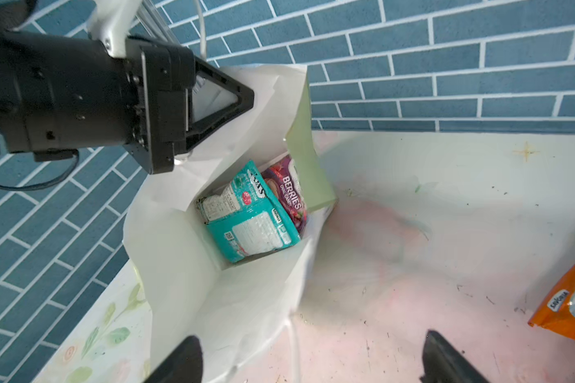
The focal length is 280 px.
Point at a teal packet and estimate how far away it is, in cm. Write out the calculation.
Location: (250, 224)
Edges: (225, 186), (266, 252)
Span in pixels = sqrt((266 - 225)^2 + (252 - 186)^2) = 78 px
Physical span: about 8.8 cm
Depth = focal length * physical span / span in pixels = 280 * 8.8 / 78 = 31.6 cm
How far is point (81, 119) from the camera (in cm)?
14.7
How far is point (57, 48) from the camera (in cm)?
13.7
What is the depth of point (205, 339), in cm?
27.1
